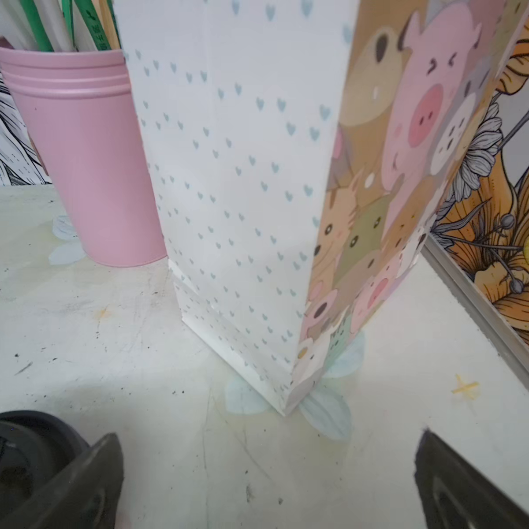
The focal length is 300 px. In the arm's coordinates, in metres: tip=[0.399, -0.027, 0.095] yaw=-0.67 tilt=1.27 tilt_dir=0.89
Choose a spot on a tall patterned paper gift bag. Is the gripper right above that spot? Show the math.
Tall patterned paper gift bag: pixel (311, 109)
Going straight down, the gripper lands at: (260, 513)
Error right in the image: about 0.010 m
Error up in the image: about 0.054 m
Image right, in the arm's axes = (cos(yaw), sin(yaw)) = (cos(-0.67), sin(-0.67)) = (0.784, -0.621)
Image up, in the arm's axes = (-sin(yaw), cos(yaw)) = (0.621, 0.784)
Move = error right * image right + error up * image up = 0.010 * (0.784, -0.621) + 0.054 * (0.621, 0.784) = (0.041, 0.036) m
New position = tip + move = (0.399, -0.027) + (0.041, 0.036) = (0.440, 0.009) m
Length of the move = sqrt(0.041^2 + 0.036^2) = 0.055 m
Lined up (within 0.02 m)? 0.055 >= 0.02, so no
